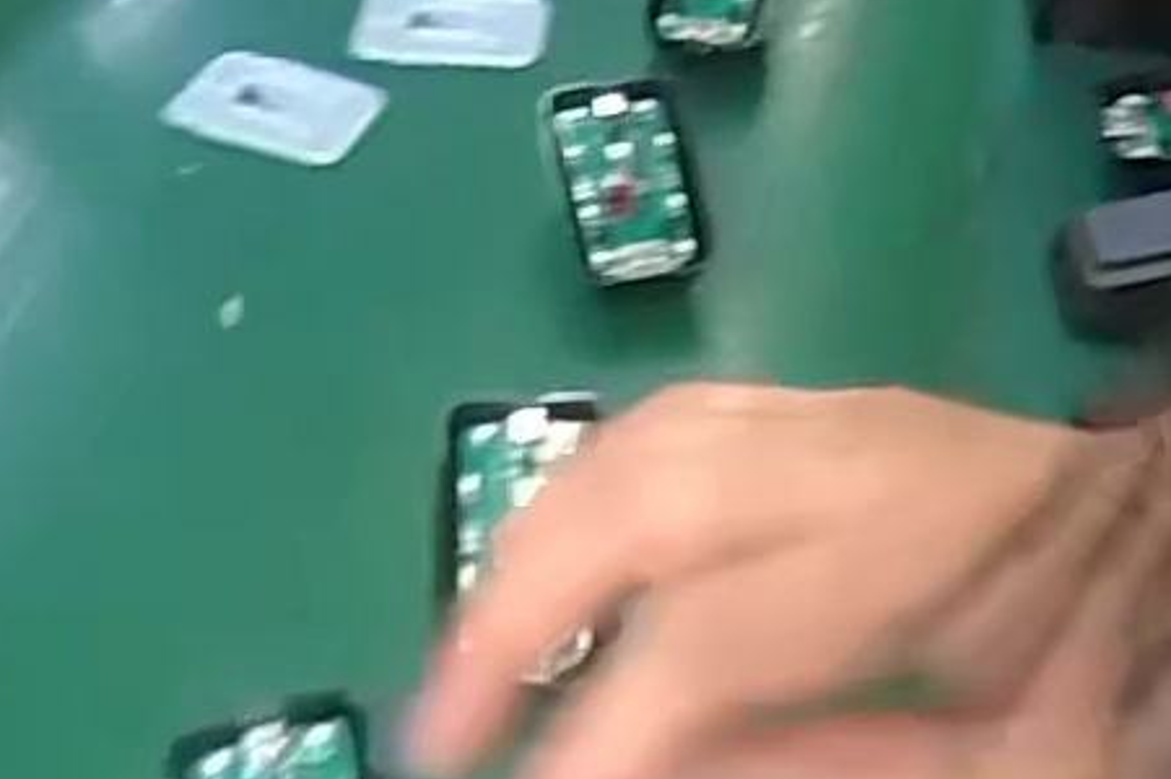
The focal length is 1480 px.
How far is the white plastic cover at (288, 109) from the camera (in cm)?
51.9
